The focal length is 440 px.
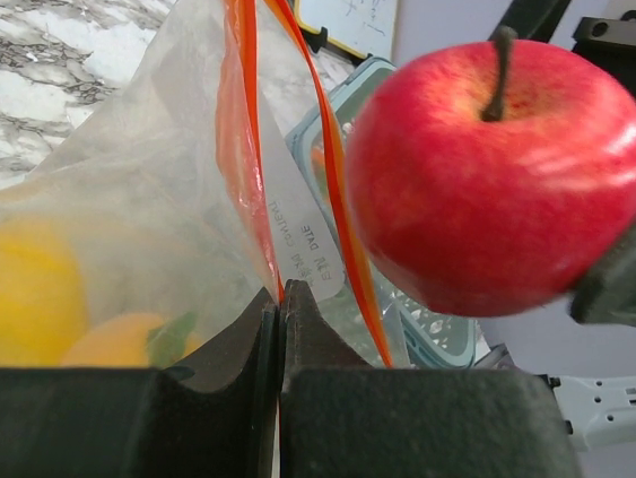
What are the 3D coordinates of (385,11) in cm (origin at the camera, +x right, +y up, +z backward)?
(13.2, 44.1, -85.6)

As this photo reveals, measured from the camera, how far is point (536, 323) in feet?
2.513

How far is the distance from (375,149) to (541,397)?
0.088 m

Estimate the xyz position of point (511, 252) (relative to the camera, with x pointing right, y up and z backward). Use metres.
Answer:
(0.043, -0.003, -0.099)

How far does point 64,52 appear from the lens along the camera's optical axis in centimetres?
36.8

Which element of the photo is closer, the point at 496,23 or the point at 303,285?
the point at 303,285

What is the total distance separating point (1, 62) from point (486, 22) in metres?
0.759

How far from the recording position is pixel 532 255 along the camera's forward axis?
0.098 meters

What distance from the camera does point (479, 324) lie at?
82.6cm

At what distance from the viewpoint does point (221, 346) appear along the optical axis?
8.8cm

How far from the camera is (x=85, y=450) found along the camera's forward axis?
0.029m

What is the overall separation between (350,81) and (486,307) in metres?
0.307

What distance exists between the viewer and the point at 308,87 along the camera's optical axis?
66.9 cm

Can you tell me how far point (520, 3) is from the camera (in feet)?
0.615

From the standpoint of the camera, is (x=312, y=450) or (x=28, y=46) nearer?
(x=312, y=450)

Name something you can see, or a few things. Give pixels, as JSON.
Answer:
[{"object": "zip-top bag", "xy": [155, 174]}, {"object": "orange zipper", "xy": [236, 128]}, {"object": "yellow fruit", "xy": [14, 297]}]

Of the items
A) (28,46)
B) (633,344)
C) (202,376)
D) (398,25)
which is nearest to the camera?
(202,376)

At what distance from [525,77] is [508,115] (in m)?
0.013
